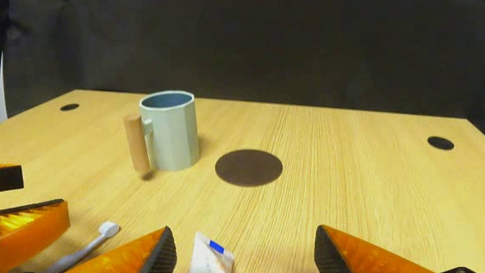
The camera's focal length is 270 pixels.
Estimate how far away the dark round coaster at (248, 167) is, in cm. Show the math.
Physical size ≈ 9.0 cm
Edge pixels: (215, 167), (282, 167)
Size in pixels = 282 - 215 = 67 px
Distance from the camera = focal length · physical size / size in pixels = 270 · 9.0 / 67 = 36.3 cm
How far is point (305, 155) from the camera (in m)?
0.380
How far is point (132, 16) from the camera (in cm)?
57.0
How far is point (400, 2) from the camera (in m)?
0.377
